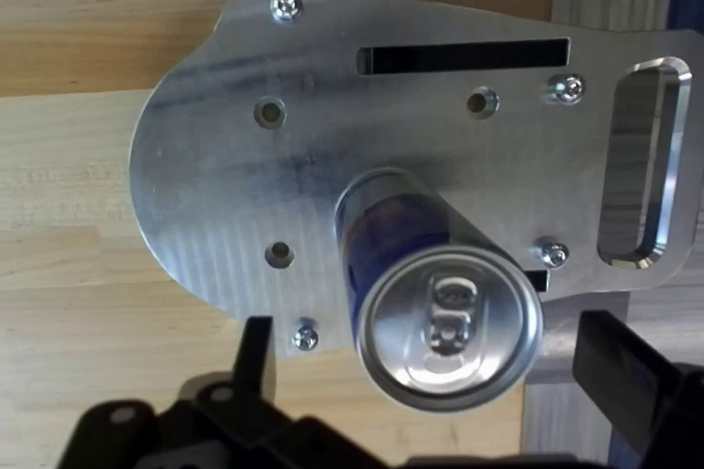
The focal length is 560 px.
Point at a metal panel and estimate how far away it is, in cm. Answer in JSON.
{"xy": [283, 184], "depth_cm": 27.6}
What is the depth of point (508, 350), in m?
0.168
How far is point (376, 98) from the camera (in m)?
0.265
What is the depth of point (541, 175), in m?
0.277
